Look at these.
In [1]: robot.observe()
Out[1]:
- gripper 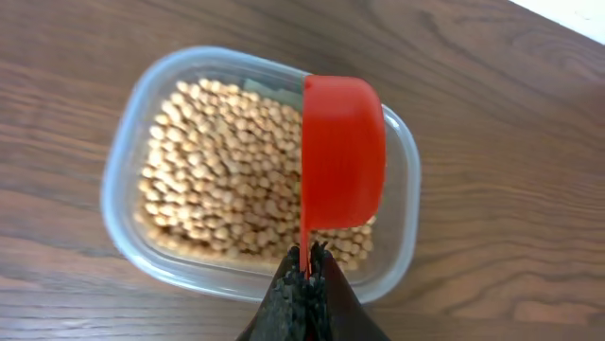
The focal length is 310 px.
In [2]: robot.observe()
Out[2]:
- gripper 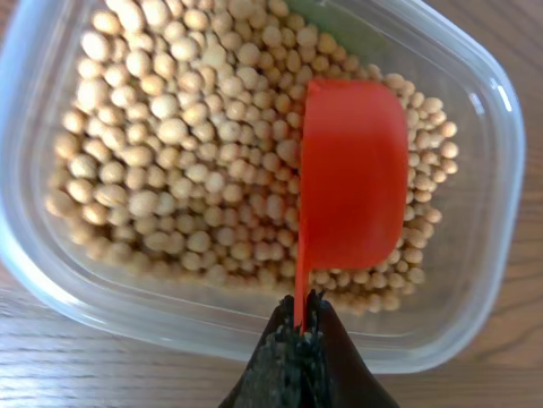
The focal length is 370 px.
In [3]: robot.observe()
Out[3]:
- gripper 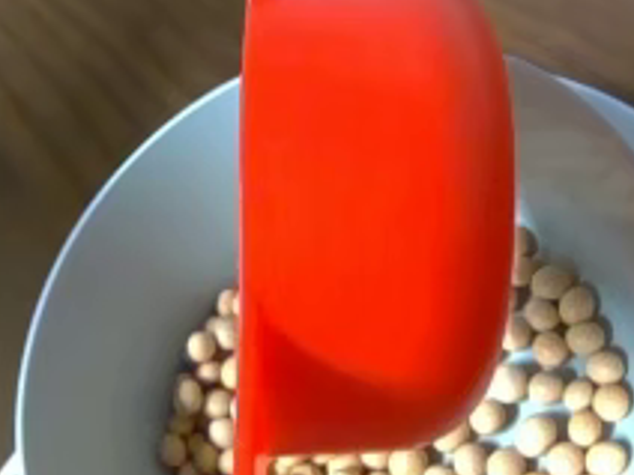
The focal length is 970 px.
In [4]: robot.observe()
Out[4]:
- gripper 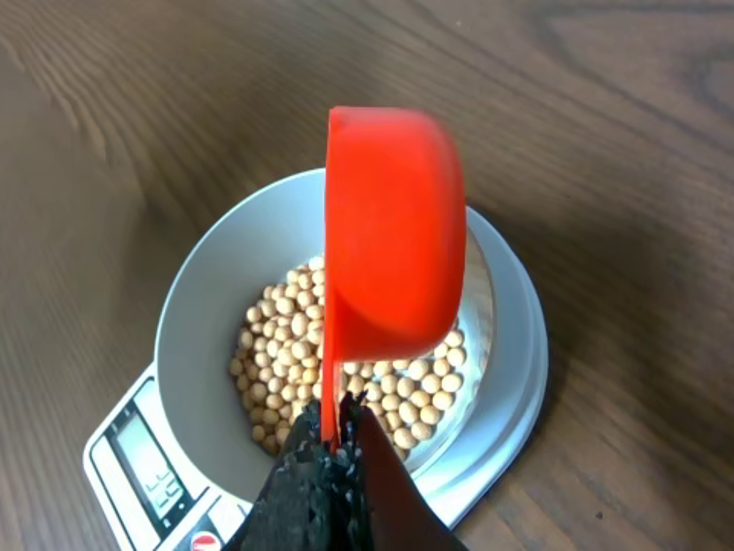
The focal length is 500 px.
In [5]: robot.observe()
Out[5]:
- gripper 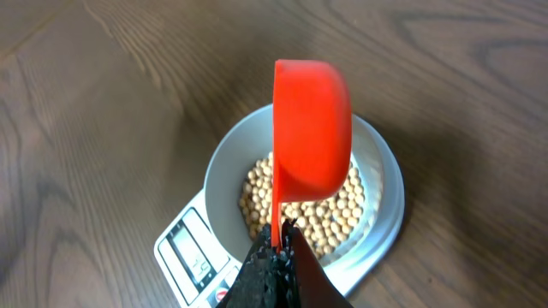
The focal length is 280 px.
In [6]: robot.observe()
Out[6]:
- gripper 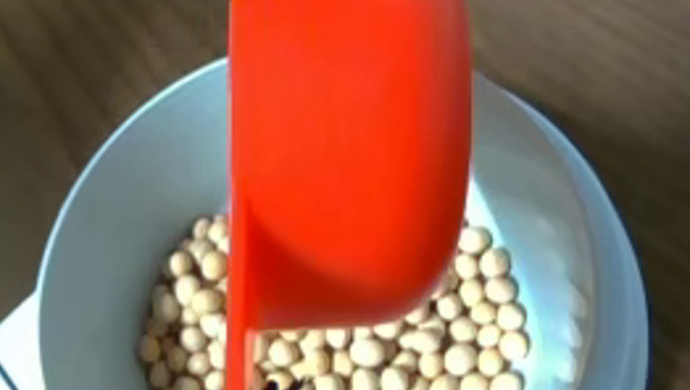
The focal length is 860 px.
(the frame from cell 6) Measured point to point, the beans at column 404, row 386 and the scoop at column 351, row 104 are 0.12 m apart.
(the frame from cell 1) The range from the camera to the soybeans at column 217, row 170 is 0.16 m.
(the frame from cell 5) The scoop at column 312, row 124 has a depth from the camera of 0.10 m.
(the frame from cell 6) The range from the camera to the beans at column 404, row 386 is 0.20 m.
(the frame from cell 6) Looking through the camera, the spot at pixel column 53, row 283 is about 0.19 m away.
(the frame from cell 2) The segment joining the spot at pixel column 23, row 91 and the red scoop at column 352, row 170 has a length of 0.08 m.
